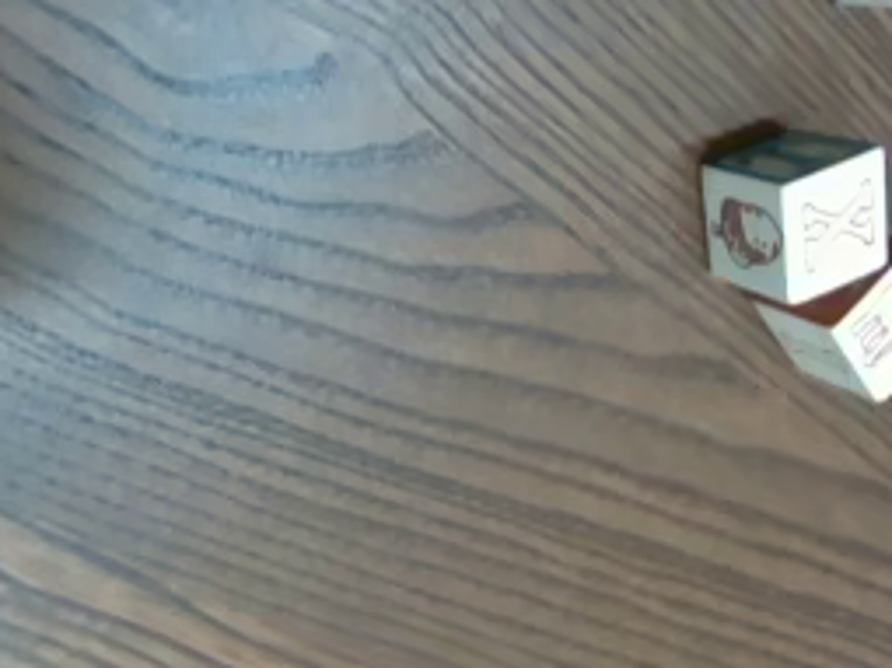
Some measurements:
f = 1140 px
> Width of the pale cube seen at column 799, row 187 please. I need it in centimetres. Answer in JSON.
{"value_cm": 4.1}
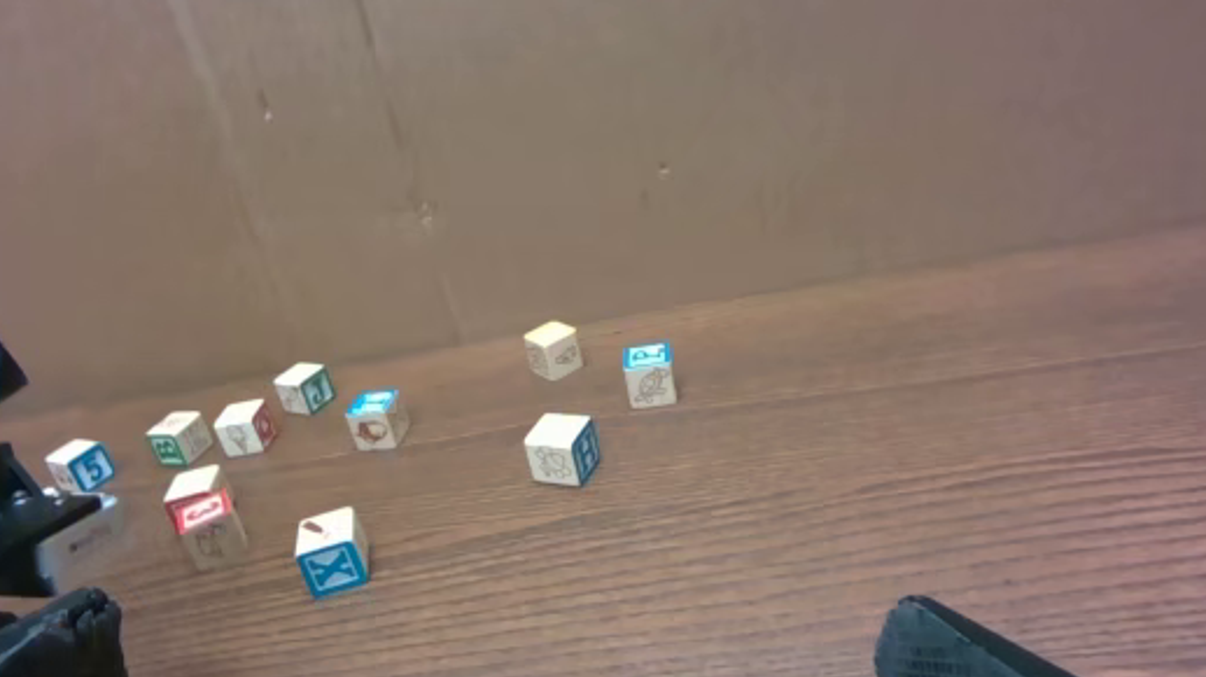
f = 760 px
> Width of the blue-mark cube seen at column 330, row 533 please. I need it in centimetres. Answer in JSON.
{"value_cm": 3.7}
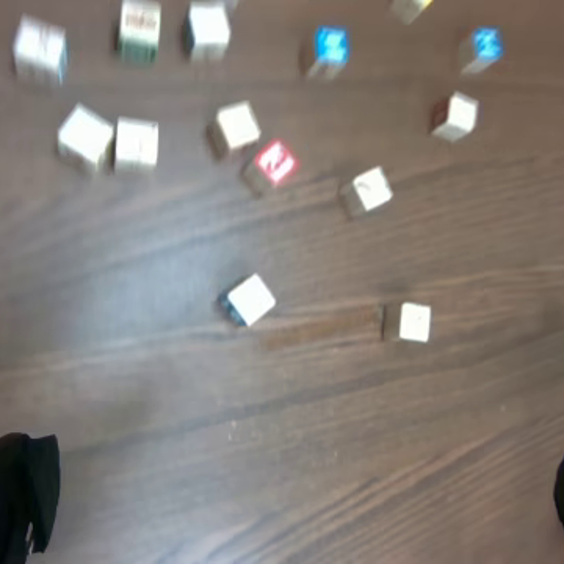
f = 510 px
> Width of the skewed numbered cube seen at column 246, row 300 please. I need it in centimetres. Answer in JSON.
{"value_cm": 3.8}
